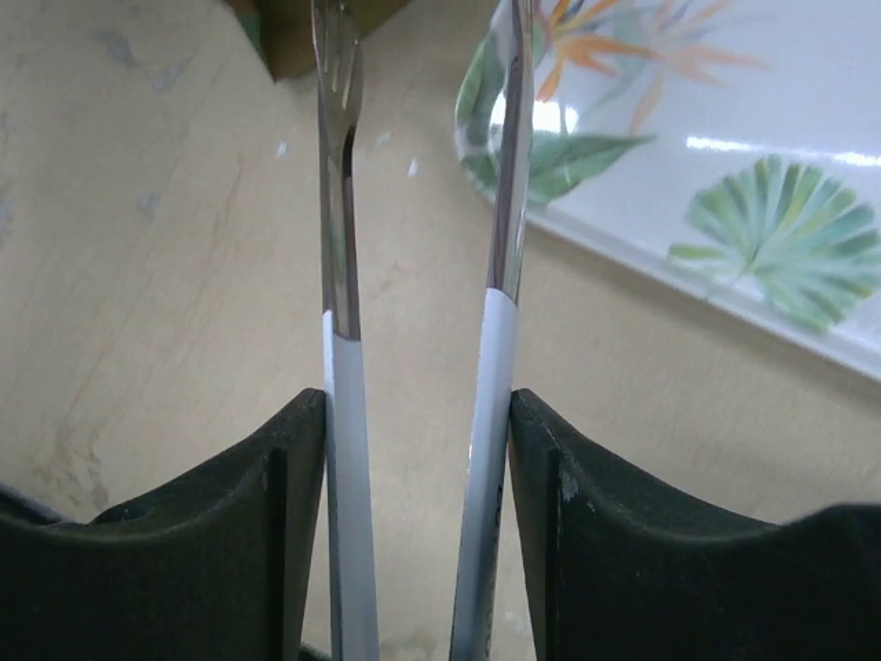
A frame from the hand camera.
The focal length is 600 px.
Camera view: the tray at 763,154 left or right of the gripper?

right

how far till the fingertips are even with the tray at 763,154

117 millimeters

